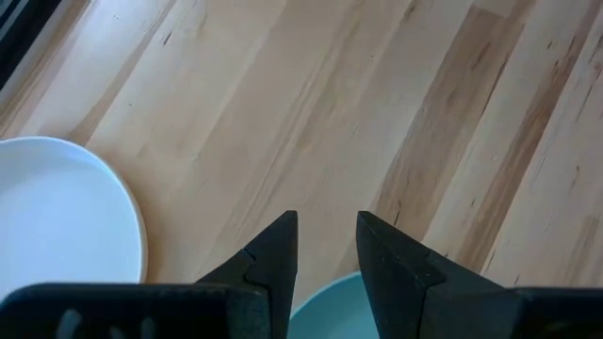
range to the white plate @ (73, 239) from gripper tips - 227 millimeters
